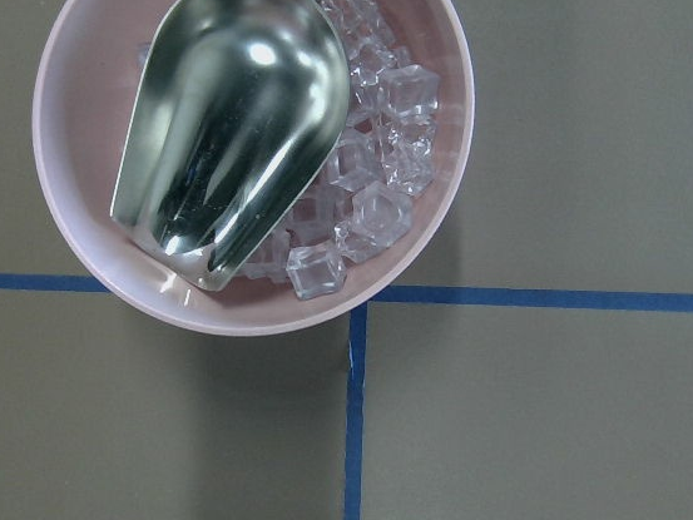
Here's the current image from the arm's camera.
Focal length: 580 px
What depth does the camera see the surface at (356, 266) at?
0.298 m
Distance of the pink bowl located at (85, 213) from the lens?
0.279 m
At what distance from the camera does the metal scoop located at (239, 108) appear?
0.265 m
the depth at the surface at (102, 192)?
0.295 m
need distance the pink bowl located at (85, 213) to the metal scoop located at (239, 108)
0.092 m
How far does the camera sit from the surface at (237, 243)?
0.278 m
